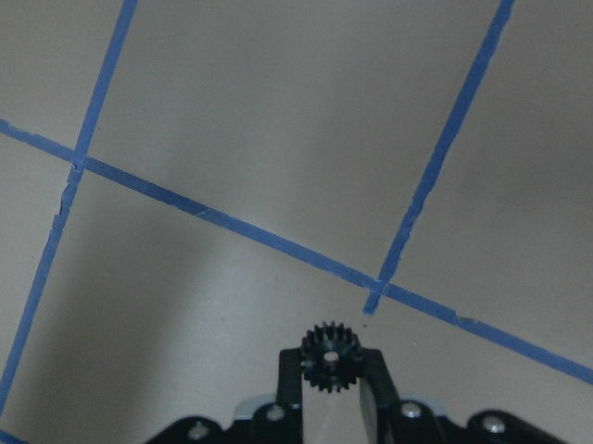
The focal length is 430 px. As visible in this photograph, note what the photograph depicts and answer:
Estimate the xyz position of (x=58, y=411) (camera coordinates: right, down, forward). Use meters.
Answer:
(-0.192, 0.152, 0.343)

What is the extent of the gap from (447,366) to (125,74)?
0.314m

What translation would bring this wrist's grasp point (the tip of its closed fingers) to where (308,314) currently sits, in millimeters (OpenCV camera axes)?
(-5, 9, 154)

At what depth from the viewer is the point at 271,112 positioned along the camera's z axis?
1.002 feet

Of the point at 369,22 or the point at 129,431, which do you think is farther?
the point at 129,431

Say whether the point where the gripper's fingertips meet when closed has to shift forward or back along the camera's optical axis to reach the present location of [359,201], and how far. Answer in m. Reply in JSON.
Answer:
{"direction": "forward", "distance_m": 0.143}

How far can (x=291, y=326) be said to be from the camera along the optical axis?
1.037ft

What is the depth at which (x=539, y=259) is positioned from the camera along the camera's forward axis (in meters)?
0.293

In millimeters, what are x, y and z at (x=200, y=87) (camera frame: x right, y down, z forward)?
(-70, -97, 310)

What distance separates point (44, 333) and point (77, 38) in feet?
0.750

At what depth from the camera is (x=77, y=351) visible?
337 mm

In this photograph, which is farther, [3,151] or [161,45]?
[3,151]

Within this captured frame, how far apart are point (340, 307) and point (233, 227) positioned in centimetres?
9.7

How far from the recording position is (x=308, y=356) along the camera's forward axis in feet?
0.492

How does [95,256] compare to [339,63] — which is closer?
[339,63]

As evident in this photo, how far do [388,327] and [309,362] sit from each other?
0.172 metres

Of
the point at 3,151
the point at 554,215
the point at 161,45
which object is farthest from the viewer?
the point at 3,151

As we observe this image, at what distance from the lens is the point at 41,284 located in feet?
1.103

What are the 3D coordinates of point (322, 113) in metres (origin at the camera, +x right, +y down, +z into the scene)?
(0.017, -0.076, 0.301)

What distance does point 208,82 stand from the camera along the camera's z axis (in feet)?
1.014

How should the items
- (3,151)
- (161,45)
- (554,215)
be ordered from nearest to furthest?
(554,215) → (161,45) → (3,151)

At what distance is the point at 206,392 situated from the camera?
0.328 m

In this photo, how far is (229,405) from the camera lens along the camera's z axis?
326 mm

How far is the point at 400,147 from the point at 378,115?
1.07 inches

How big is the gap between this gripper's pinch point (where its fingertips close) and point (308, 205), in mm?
163

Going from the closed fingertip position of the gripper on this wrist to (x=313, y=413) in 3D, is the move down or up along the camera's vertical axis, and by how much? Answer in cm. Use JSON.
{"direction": "down", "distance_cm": 8.5}

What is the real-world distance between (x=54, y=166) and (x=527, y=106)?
1.123 feet
